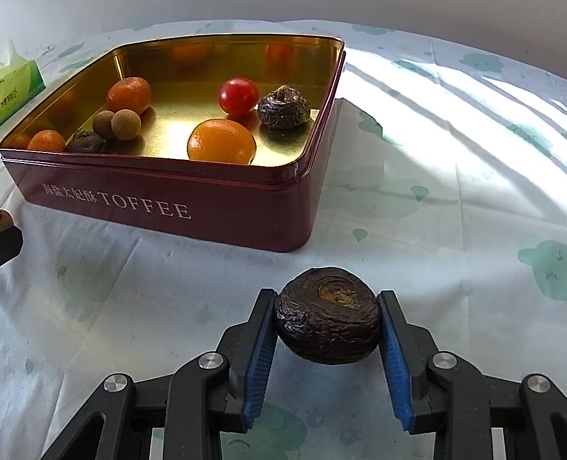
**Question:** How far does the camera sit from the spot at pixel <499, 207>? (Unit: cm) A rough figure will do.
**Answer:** 17

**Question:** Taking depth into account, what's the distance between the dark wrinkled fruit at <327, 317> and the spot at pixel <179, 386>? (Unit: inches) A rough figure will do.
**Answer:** 2

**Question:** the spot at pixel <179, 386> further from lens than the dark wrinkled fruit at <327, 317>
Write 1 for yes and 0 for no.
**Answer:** 0

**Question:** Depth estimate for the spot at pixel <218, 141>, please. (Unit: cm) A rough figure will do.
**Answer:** 17

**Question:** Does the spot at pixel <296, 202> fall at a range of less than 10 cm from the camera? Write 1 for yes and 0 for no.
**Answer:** 0

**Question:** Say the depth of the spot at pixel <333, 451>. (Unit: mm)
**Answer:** 99

